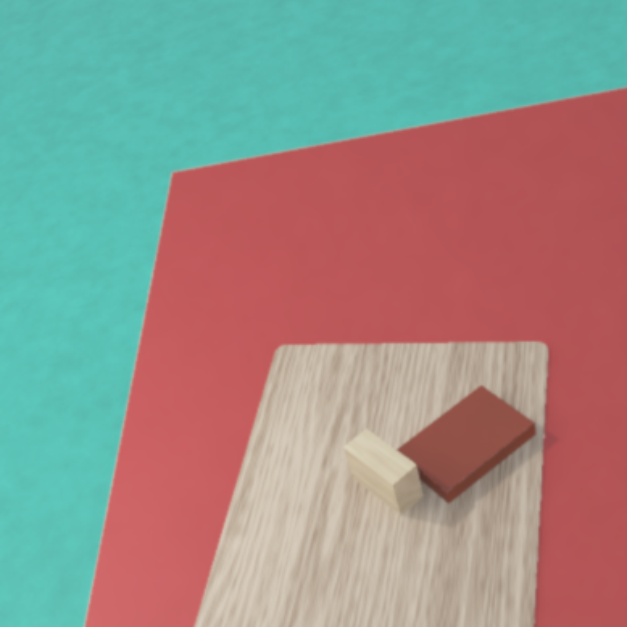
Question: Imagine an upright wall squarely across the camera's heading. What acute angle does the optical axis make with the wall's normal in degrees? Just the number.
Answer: 42

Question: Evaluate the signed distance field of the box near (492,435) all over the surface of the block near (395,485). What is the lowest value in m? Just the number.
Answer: 0.009

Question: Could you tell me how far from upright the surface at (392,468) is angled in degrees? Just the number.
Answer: 90

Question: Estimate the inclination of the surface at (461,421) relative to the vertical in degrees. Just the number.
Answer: 90

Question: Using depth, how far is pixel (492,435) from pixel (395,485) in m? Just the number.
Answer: 0.108

